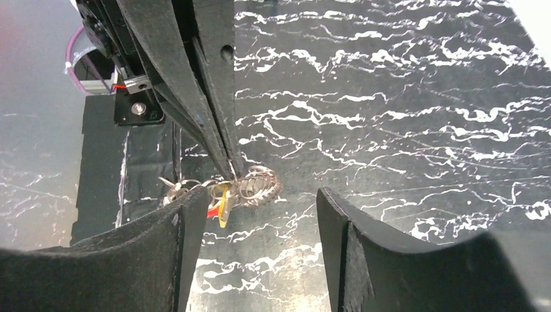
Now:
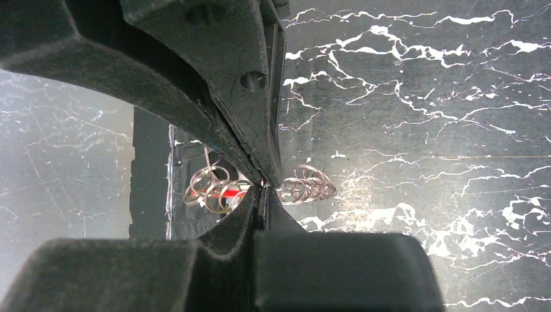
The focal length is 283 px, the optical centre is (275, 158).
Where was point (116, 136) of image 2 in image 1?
[56, 199]
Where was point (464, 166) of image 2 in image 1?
[378, 199]
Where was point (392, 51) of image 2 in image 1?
[311, 118]
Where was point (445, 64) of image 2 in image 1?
[350, 127]
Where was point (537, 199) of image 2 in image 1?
[431, 219]
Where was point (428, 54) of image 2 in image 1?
[337, 120]
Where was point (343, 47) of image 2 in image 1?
[274, 116]
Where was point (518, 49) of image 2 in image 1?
[393, 117]
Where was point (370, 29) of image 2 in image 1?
[293, 103]
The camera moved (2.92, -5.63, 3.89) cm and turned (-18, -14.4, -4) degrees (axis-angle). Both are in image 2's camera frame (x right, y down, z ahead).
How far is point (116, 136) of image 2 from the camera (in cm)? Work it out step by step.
Match in image 1: (56, 199)
Lens distortion: small
Corrected for the turn = (56, 199) rotated by (18, 14.4, 4) degrees = (152, 98)
Shift in y = 98 - 136 = -38 px
Pixels from centre = 98 - 158 = -60 px
Depth = (focal length * move down - pixels from centre * move ahead) / shift = (283 * (-5.63) - (-60) * 3.89) / (-38) = (-1593.29 - (-233.4)) / (-38) = -1359.89 / (-38) = 35.8 cm
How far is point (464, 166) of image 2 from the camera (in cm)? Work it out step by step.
Match in image 1: (378, 199)
Lens distortion: small
Corrected for the turn = (378, 199) rotated by (18, 14.4, 4) degrees = (469, 119)
Shift in y = 119 - 166 = -47 px
Pixels from centre = 119 - 158 = -39 px
Depth = (focal length * move down - pixels from centre * move ahead) / shift = (283 * (-5.63) - (-39) * 3.89) / (-47) = (-1593.29 - (-151.71)) / (-47) = -1441.58 / (-47) = 30.7 cm
